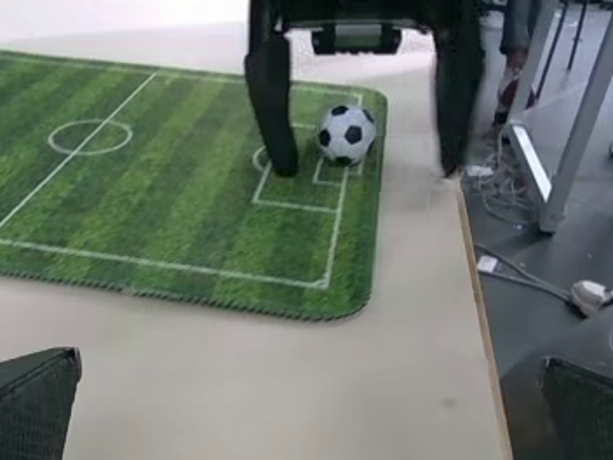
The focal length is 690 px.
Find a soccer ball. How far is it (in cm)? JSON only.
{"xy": [345, 135], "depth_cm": 26.4}
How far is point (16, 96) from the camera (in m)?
0.310
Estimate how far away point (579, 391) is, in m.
0.095
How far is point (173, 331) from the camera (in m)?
0.182
